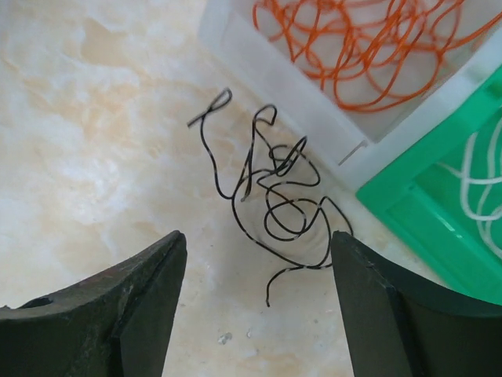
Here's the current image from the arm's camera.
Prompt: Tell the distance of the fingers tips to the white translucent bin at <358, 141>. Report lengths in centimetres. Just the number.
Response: 6.6

